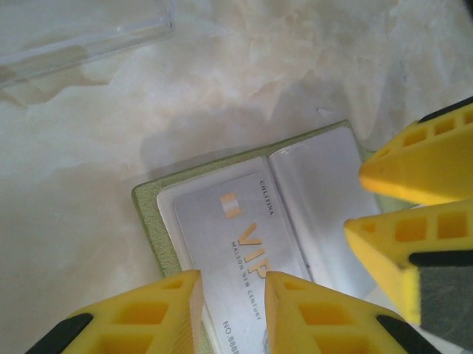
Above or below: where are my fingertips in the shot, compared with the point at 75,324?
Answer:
above
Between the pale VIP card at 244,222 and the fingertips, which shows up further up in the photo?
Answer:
the pale VIP card at 244,222
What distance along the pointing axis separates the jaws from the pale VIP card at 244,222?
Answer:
4.9 cm
